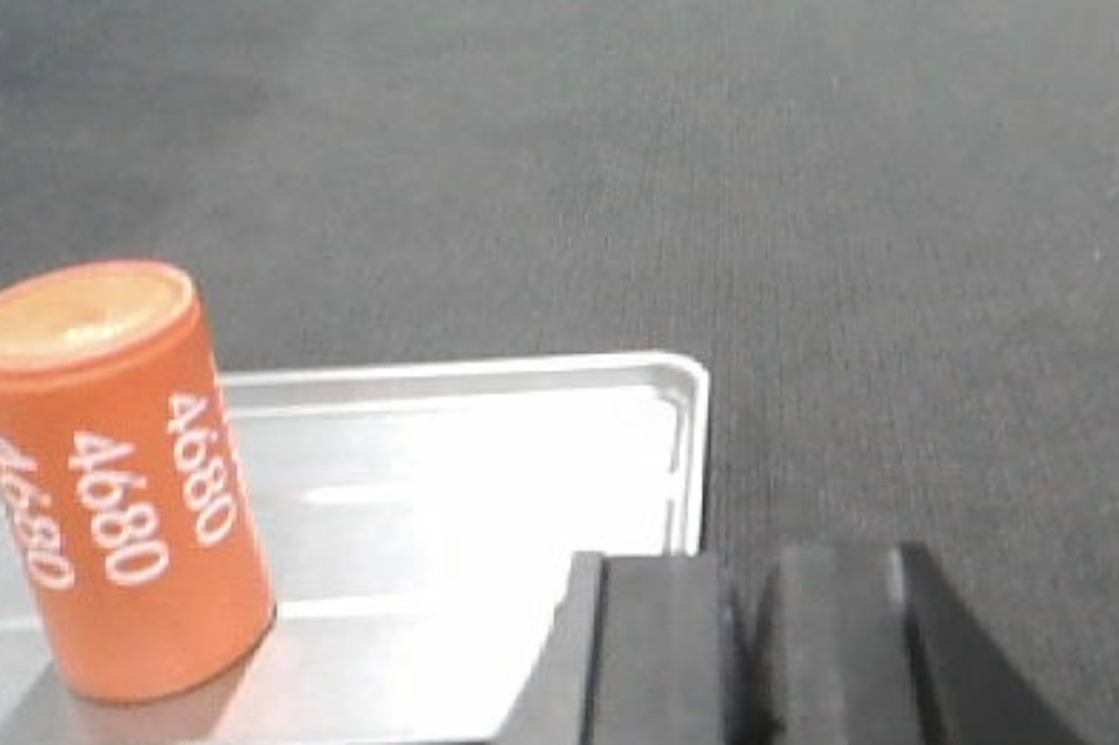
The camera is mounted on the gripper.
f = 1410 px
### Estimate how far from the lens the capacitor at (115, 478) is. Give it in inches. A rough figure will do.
I'd estimate 11 inches.

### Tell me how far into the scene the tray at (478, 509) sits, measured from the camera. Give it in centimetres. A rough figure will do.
About 35 centimetres.

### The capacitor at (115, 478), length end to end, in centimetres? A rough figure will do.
around 9 centimetres

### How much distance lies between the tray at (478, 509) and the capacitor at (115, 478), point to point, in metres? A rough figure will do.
Roughly 0.10 metres in a straight line.

